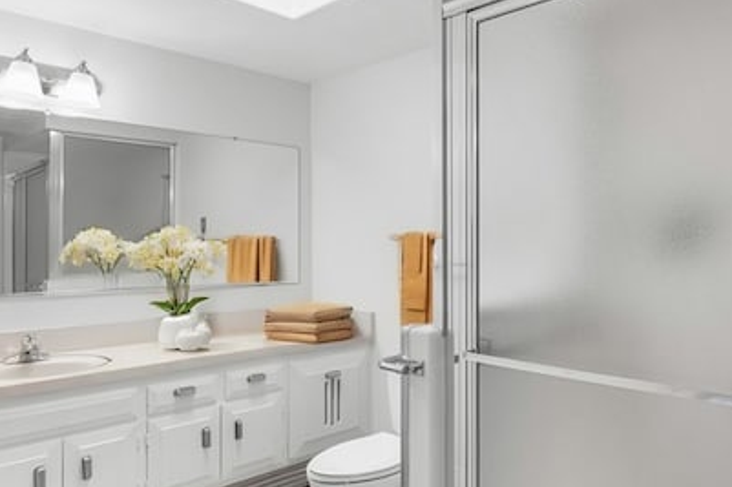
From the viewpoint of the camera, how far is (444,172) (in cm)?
163

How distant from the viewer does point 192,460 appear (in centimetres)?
271

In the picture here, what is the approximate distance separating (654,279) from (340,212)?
2.54 metres

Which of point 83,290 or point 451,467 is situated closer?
point 451,467

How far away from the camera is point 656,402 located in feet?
3.70

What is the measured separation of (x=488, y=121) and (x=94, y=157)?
2.25 m

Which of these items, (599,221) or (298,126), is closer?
(599,221)

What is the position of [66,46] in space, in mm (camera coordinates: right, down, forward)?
(-1361, -914, 2949)

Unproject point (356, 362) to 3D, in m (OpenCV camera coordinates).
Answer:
(-0.04, 0.67, 3.30)

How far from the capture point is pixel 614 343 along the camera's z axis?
121 cm

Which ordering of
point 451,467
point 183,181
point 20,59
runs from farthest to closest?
point 183,181 > point 20,59 > point 451,467

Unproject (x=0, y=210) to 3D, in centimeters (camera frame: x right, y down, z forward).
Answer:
(-158, -14, 283)

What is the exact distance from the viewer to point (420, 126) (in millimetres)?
3040

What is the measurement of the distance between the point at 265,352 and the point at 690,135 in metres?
2.31

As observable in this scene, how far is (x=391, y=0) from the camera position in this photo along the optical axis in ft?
8.17

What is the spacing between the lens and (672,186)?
1.11 meters

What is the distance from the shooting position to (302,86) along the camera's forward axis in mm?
3775

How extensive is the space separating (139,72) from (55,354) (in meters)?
1.43

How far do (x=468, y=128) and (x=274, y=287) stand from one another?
229cm

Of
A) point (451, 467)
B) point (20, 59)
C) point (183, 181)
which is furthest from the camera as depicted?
point (183, 181)

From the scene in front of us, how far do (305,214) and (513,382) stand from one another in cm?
249

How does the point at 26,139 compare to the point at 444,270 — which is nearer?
the point at 444,270

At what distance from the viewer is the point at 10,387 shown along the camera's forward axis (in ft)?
7.58
